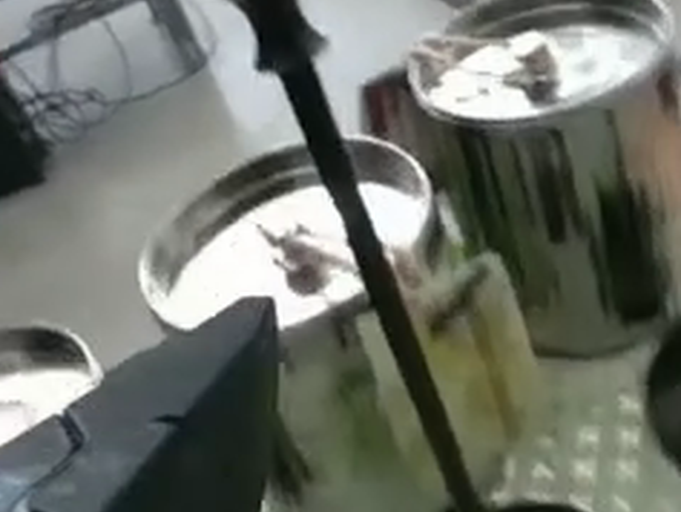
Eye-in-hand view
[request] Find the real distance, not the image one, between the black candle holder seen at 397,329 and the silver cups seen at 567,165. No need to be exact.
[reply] ~0.1 m
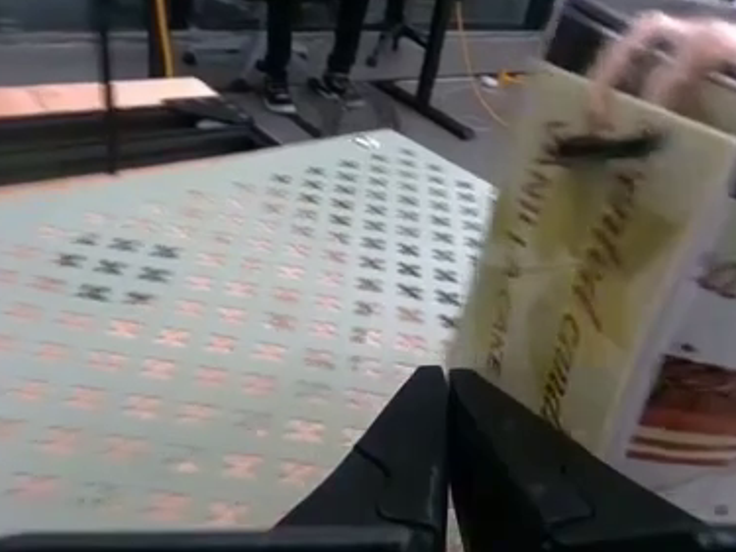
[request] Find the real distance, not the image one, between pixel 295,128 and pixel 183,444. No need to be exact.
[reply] ~2.5 m
